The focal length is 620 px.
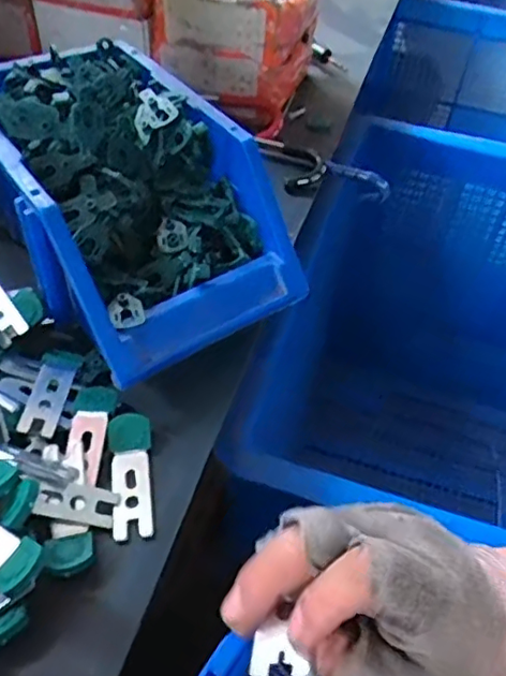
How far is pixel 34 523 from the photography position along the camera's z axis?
1.104 ft

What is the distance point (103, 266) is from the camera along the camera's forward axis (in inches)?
15.85

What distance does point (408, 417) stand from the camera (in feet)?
3.626

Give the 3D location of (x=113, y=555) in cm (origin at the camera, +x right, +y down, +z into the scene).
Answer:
(-7.4, 11.5, 33.6)

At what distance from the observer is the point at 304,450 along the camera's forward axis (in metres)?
1.070

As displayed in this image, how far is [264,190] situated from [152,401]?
159mm

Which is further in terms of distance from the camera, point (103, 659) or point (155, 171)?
point (155, 171)

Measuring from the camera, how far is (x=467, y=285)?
96.4cm

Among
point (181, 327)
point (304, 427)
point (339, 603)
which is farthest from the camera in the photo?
point (304, 427)

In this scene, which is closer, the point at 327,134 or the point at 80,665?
the point at 80,665

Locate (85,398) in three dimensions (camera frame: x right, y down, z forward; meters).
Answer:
(-0.106, 0.038, 0.398)

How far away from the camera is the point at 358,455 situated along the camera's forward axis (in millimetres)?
1086

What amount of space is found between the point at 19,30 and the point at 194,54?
0.713 feet

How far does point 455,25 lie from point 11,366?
1.192 meters

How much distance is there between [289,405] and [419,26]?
2.773 feet

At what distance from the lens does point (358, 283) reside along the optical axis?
98.9cm

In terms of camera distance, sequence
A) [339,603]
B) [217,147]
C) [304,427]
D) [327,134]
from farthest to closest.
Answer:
[304,427], [327,134], [217,147], [339,603]

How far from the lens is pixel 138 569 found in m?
0.332

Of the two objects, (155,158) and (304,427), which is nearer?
(155,158)

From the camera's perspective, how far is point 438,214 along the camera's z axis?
876 millimetres

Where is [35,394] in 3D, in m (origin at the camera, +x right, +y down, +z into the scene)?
(-0.131, 0.034, 0.381)
